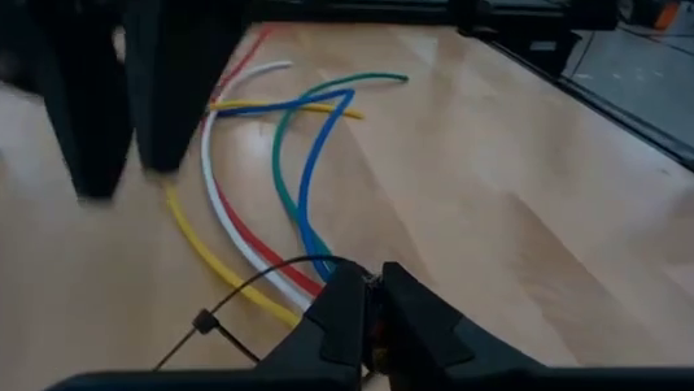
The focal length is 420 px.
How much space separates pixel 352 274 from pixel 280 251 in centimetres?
11.6

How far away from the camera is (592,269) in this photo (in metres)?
0.211

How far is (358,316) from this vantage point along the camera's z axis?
0.074 metres

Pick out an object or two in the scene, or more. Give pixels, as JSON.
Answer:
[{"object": "cables", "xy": [319, 253]}, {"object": "black zip tie", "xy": [238, 296]}]

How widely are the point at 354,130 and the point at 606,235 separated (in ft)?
0.588

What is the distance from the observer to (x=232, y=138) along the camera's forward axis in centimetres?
29.7

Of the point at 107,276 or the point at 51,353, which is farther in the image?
the point at 107,276

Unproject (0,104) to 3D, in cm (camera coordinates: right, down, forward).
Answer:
(-25.9, -6.8, 30.7)

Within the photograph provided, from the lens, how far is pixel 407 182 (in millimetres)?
270

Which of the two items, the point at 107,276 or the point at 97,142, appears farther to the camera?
the point at 107,276

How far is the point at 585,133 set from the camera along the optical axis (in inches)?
13.91

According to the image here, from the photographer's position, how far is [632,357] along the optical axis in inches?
6.71

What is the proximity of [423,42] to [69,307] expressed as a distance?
48.6cm

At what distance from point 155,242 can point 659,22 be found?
457.2 cm

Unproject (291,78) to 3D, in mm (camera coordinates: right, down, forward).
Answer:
(-53, -110, 399)

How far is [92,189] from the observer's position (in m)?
0.132

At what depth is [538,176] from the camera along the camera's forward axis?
0.289 m

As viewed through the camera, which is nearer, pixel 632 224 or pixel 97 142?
pixel 97 142
